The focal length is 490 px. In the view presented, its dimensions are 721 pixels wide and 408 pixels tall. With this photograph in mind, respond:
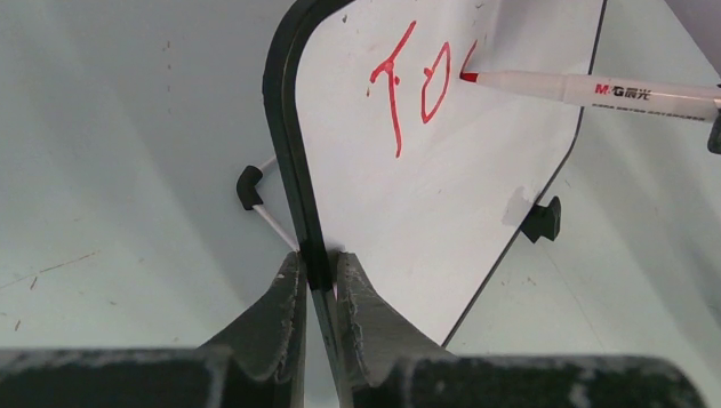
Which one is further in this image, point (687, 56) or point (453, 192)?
point (687, 56)

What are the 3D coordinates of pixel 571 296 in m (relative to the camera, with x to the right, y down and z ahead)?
(0.153, 0.068, 0.367)

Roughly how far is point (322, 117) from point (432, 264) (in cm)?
11.9

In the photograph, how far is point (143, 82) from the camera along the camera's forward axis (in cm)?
27.8

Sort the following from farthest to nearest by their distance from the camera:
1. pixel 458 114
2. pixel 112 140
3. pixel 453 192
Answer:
1. pixel 112 140
2. pixel 453 192
3. pixel 458 114

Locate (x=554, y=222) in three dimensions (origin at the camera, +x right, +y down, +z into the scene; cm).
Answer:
(13.4, 1.3, 34.9)

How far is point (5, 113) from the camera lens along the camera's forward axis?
237mm

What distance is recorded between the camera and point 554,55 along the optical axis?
27.5 centimetres

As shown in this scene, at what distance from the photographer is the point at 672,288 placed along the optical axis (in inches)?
16.62

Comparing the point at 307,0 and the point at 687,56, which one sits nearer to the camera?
the point at 307,0

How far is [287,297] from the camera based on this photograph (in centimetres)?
10.4

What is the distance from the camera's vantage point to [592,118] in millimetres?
467

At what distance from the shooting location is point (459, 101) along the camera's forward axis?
0.622 ft

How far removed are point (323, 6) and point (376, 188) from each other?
61 millimetres

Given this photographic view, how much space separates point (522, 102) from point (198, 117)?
181mm

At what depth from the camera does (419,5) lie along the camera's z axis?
0.469 feet

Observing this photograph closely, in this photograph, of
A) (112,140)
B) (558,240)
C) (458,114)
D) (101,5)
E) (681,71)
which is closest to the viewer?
(458,114)

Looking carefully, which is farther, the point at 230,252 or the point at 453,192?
the point at 230,252

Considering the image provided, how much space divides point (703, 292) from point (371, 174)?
1.380ft

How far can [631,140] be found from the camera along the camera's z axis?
1.581 ft

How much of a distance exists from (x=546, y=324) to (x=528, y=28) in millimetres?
208

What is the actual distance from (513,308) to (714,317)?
0.223 meters

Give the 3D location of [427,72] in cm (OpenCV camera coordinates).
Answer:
(2.1, -4.2, 15.9)
